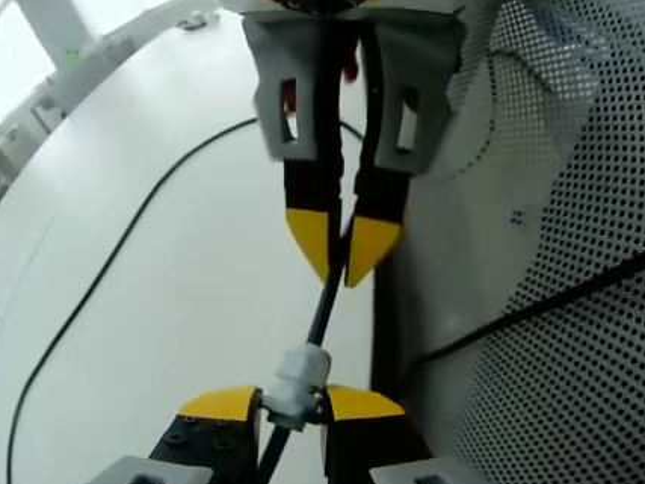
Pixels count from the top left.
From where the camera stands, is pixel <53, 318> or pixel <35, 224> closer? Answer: Pixel <53, 318>.
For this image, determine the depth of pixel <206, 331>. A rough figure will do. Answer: 248 millimetres.
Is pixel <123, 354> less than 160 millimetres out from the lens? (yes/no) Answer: No.
